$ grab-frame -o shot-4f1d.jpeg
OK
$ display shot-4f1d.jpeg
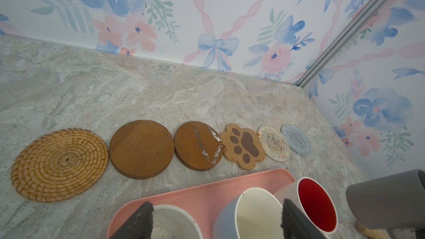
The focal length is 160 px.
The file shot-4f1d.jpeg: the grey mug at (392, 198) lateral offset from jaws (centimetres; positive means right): 29.8
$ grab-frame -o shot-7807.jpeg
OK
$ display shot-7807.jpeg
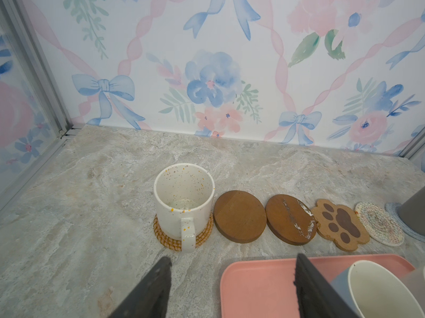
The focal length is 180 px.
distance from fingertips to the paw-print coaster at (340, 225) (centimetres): 39.0
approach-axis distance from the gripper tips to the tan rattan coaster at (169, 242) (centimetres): 14.7
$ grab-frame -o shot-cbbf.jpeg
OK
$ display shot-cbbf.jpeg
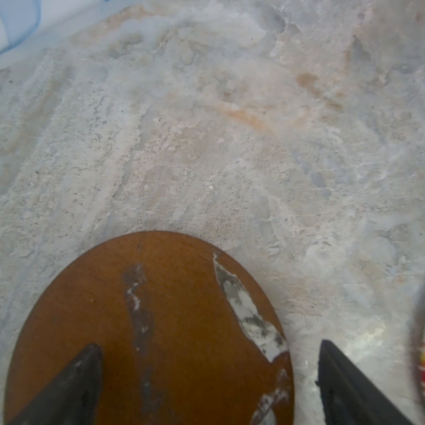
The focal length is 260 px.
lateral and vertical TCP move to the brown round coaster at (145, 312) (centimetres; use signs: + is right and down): [-2.1, -1.6]
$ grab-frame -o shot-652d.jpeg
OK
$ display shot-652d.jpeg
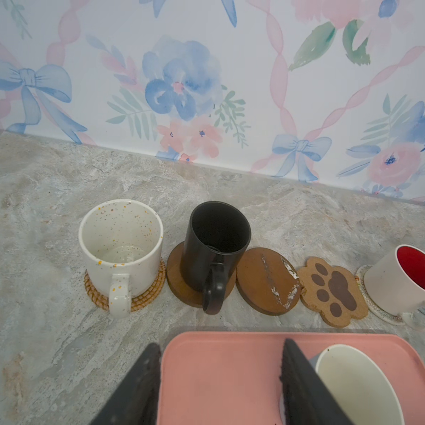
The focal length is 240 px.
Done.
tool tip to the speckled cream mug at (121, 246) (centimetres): 28.8
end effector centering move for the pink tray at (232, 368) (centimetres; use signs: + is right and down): [1.8, 20.2]
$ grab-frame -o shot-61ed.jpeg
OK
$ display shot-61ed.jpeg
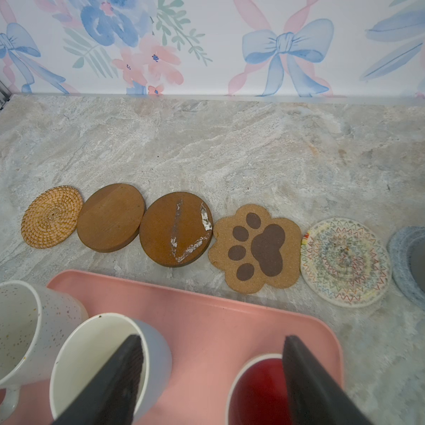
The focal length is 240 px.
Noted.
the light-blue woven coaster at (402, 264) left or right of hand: right
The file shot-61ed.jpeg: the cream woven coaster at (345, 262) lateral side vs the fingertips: right
